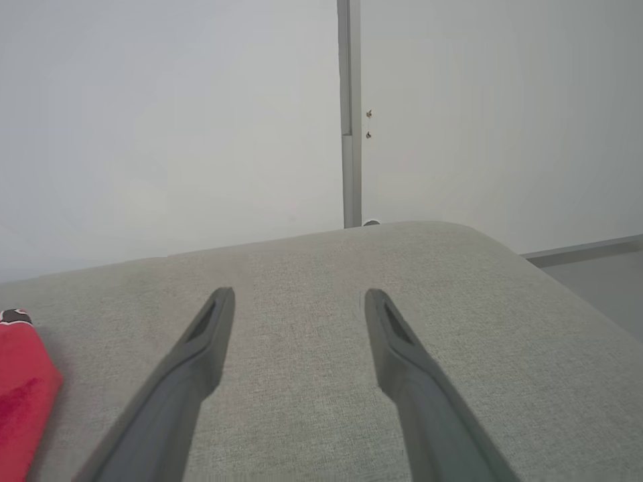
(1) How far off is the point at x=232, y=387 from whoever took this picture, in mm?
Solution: ~235 mm
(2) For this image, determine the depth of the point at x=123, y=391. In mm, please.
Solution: ~230 mm
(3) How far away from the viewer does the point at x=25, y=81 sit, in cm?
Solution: ~42.9 cm
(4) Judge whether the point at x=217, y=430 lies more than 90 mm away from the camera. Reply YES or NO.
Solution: YES
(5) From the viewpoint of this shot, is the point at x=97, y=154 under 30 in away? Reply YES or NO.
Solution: YES
